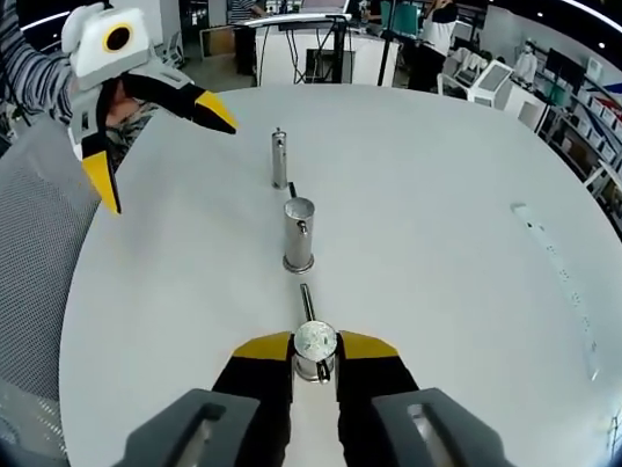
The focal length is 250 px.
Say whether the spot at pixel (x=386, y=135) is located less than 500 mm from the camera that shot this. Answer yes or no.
yes
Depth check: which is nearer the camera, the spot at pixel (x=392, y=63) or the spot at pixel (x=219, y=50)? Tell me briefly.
The spot at pixel (x=392, y=63) is in front.
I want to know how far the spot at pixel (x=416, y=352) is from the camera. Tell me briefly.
Approximately 159 mm.
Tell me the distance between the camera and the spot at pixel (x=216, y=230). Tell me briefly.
I'd say 221 mm.
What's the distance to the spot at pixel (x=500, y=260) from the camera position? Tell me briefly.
Maybe 215 mm.
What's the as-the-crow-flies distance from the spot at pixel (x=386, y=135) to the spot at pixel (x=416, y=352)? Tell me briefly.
The distance is about 320 mm.
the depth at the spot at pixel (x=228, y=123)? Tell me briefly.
183 mm or so.
